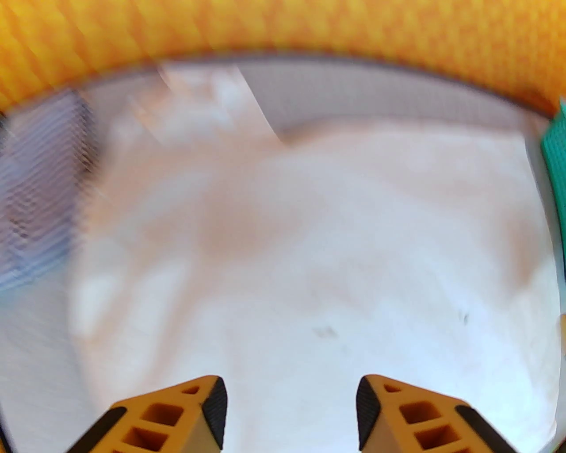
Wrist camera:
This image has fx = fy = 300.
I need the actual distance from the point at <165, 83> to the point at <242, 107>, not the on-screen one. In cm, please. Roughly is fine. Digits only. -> 10
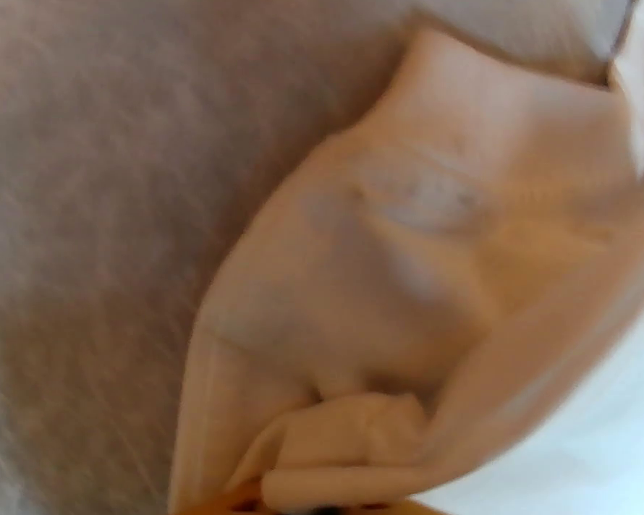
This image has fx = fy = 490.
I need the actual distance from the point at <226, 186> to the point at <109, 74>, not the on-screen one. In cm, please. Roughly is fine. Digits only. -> 3
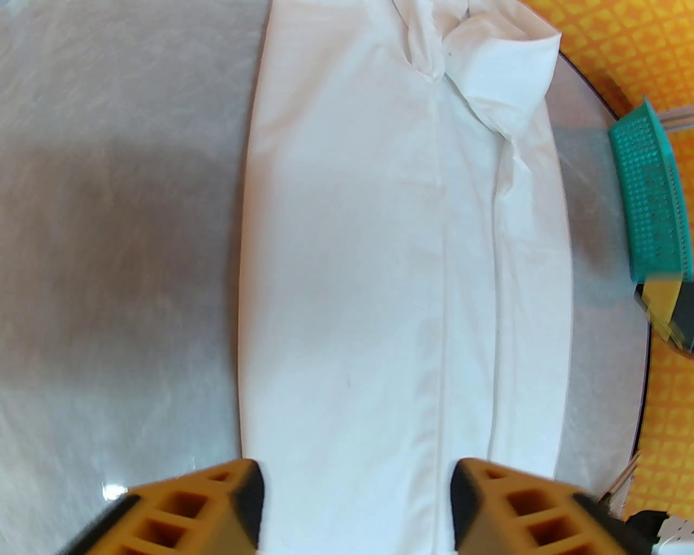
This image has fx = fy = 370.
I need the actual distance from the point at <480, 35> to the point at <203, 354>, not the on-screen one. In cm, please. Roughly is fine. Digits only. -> 28
